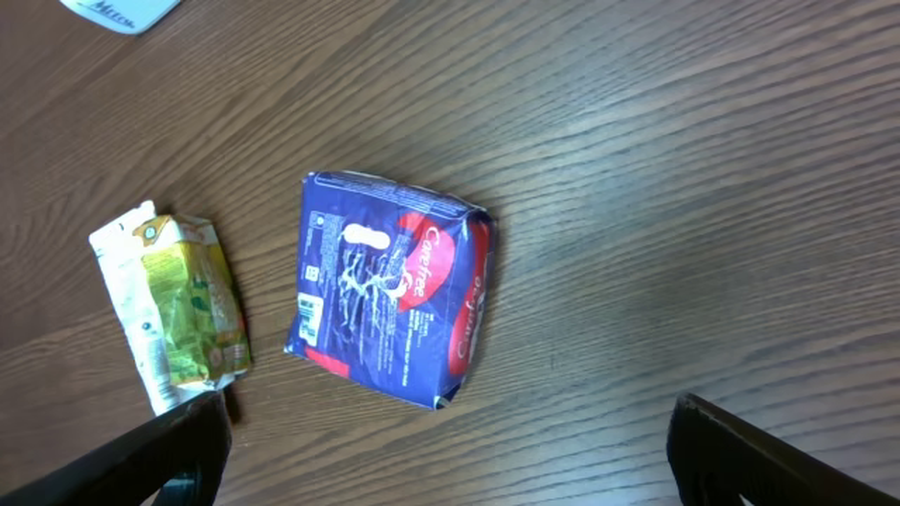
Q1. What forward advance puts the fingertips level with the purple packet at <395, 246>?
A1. That'd be 171 mm.

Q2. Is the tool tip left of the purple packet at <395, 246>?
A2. no

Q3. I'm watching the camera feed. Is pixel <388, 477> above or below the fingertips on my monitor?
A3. In the picture, pixel <388, 477> is below the fingertips.

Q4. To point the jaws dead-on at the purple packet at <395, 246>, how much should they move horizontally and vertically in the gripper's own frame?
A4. Shift 30 mm left and 37 mm down.

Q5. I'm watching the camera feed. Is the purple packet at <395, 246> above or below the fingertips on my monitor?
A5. In the image, the purple packet at <395, 246> is above the fingertips.

